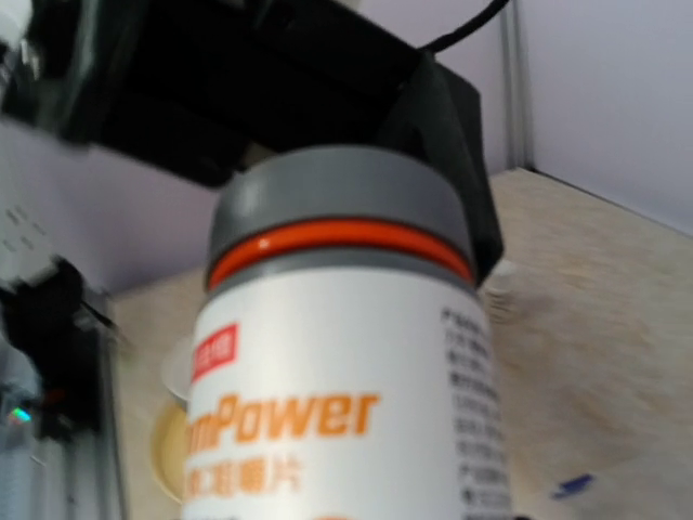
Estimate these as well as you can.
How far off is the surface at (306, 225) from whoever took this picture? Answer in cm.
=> 8.2 cm
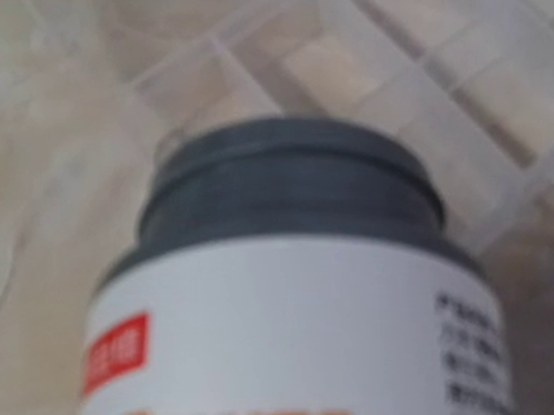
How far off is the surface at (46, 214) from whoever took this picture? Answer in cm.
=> 16.3 cm
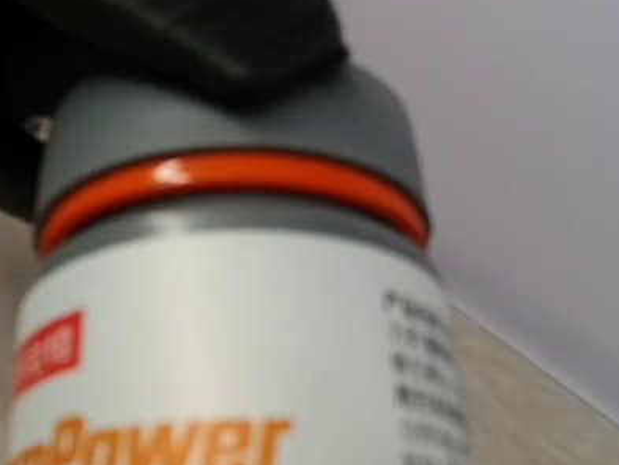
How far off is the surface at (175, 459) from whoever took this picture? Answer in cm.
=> 6.5 cm
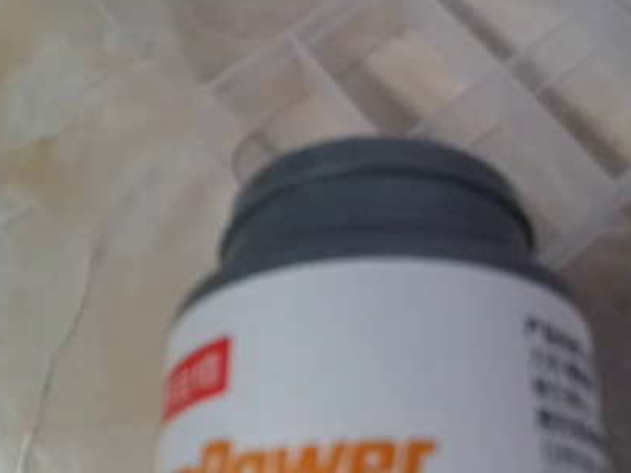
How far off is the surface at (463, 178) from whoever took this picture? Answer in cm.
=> 9.2 cm
